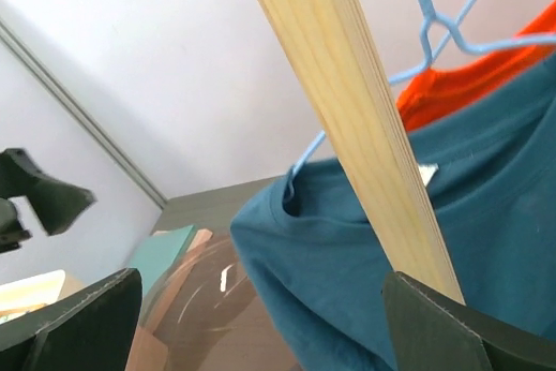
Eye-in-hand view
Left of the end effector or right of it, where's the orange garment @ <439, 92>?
right

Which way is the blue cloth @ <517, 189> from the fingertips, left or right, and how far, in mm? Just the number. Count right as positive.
158

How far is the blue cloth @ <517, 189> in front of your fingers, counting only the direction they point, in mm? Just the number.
102

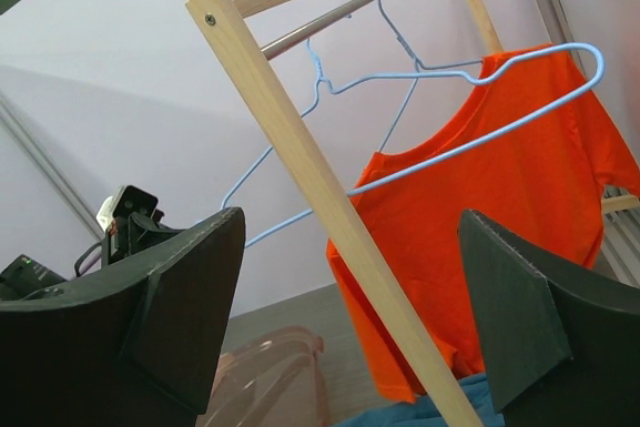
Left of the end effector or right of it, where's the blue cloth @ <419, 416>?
right

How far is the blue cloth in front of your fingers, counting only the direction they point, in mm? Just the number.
13

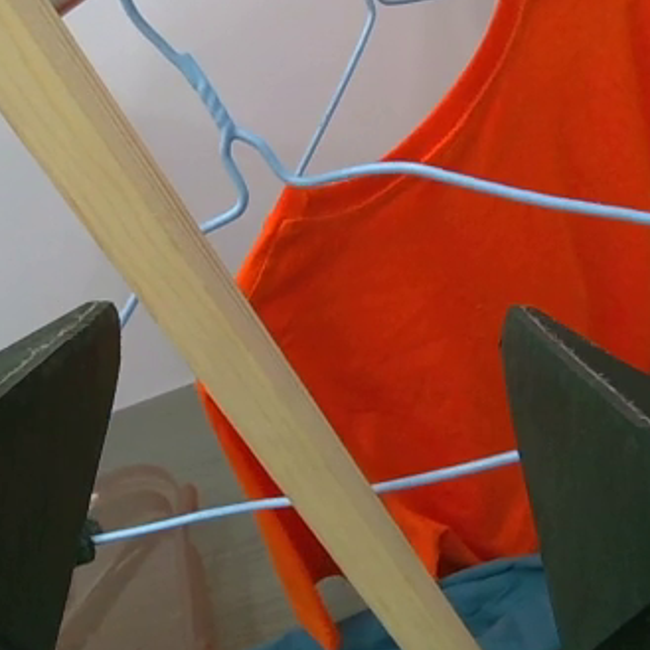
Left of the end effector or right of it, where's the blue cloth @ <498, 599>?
right

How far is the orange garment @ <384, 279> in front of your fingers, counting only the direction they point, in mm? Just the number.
179

